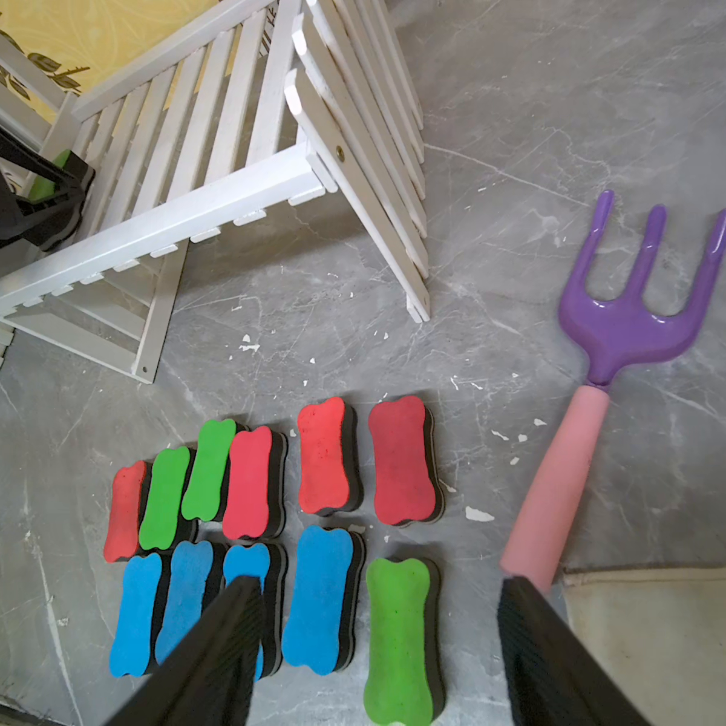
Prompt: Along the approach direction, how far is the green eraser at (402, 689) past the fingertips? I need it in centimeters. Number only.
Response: 5.1

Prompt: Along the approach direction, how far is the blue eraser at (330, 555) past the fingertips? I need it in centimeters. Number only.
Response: 10.8

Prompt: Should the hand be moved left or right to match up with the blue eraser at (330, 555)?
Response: left

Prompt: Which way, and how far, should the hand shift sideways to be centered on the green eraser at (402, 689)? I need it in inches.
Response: right 0.6

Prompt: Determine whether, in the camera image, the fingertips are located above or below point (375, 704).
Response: above

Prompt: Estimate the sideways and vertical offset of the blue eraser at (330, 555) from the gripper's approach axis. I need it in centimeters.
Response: left 2.6 and down 11.5

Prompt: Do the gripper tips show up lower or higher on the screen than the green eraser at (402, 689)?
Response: higher

